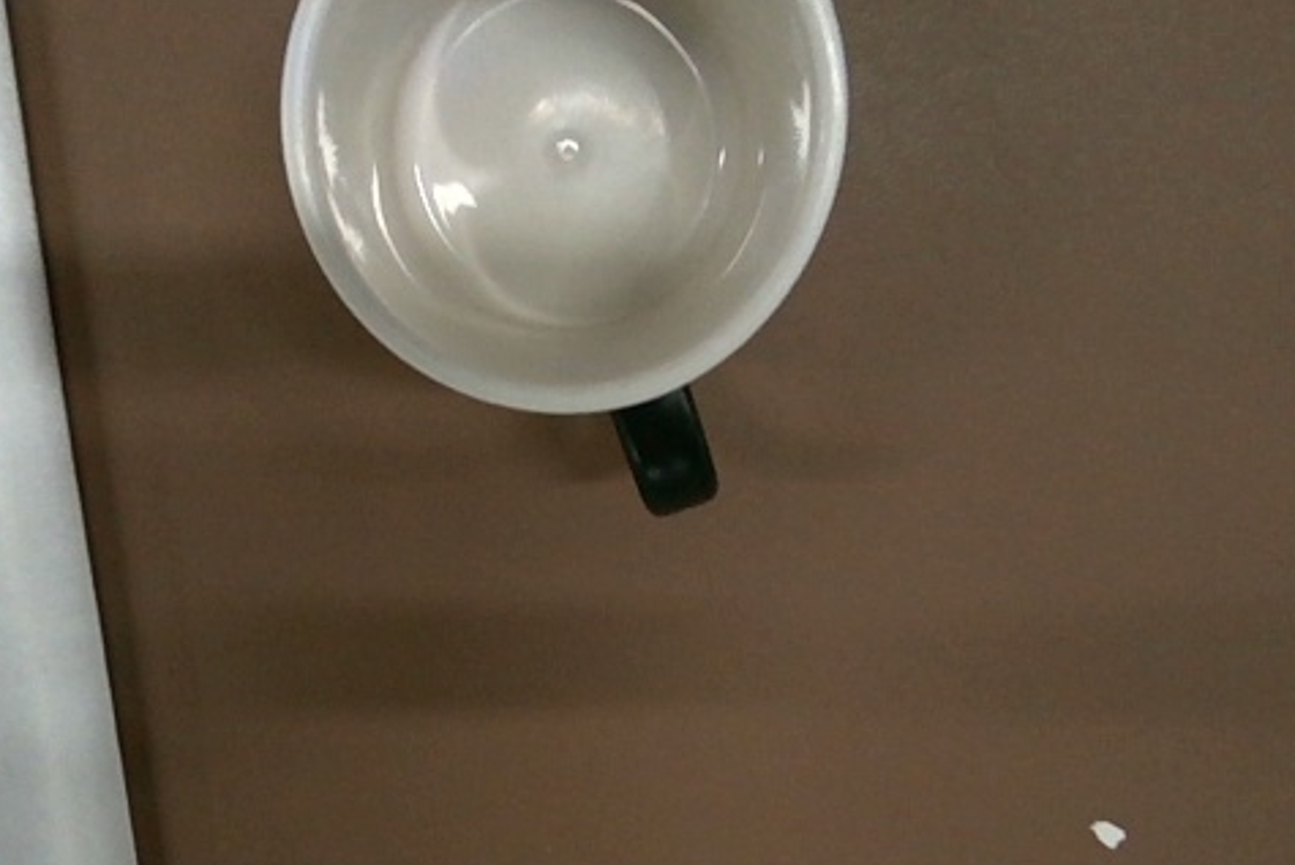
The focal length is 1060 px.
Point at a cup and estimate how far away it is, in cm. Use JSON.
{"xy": [562, 113], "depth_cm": 25.3}
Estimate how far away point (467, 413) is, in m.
0.279
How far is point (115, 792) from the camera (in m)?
0.322
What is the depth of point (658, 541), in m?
0.287
